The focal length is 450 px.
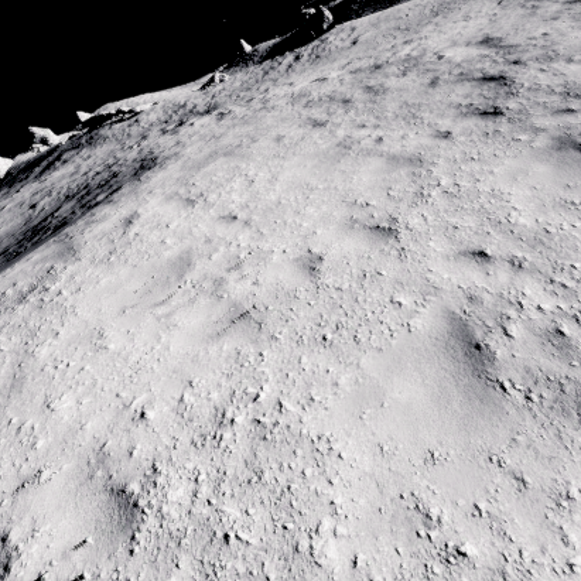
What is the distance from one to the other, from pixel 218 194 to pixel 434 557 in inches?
278

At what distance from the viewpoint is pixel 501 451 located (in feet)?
10.7

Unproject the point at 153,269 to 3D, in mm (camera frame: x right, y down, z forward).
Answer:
(-1979, -344, 6808)

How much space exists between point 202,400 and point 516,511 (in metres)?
2.80

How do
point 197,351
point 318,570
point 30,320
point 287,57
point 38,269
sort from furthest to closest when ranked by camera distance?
point 287,57 → point 38,269 → point 30,320 → point 197,351 → point 318,570

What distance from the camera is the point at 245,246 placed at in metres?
6.77

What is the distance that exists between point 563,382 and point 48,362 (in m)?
5.34

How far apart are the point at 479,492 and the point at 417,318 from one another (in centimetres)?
175

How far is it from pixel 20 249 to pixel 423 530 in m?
11.5

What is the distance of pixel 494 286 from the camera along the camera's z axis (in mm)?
4503

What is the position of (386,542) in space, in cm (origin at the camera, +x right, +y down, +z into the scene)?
(64, 163, 308)

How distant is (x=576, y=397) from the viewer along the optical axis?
133 inches

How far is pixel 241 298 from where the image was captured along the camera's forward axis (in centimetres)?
572

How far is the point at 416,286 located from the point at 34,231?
39.4 feet

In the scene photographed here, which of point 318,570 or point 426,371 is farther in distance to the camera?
point 426,371

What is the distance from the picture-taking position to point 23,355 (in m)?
5.79

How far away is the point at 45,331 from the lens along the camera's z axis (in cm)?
610

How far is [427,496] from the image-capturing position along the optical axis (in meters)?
3.21

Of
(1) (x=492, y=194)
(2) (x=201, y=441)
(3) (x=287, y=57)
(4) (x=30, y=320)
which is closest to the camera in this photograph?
(2) (x=201, y=441)

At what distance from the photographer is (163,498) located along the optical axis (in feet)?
12.5

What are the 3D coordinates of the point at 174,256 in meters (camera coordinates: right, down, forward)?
(-1.72, -0.55, 6.98)

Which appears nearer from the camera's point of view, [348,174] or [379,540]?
[379,540]

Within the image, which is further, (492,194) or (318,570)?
(492,194)
